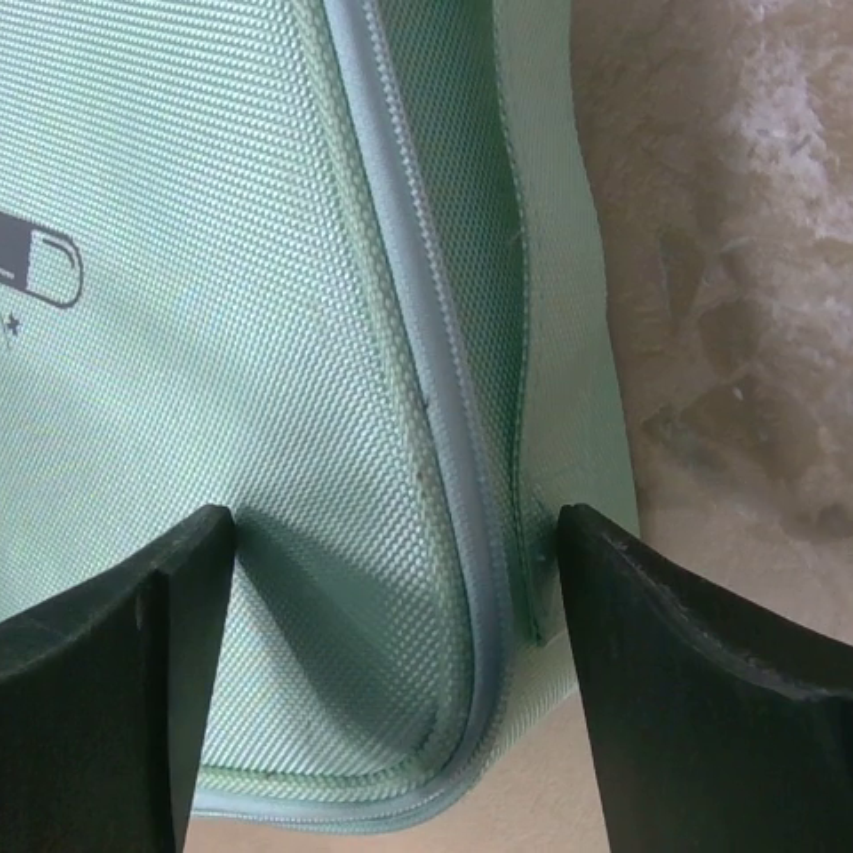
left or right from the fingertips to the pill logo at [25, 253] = Left.
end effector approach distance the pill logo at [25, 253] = 59 mm.
